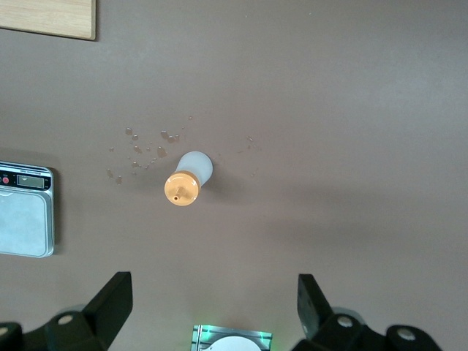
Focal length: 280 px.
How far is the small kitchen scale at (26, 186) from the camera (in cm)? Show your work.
Physical size ≈ 19.7 cm
Opposite edges: (26, 164), (26, 256)
Apparent size = 256 - 164 = 92 px
Depth = focal length × physical size / apparent size = 280 × 19.7 / 92 = 60.0 cm
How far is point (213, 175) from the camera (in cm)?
59.8
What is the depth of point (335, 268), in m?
0.65
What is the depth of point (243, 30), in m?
0.53
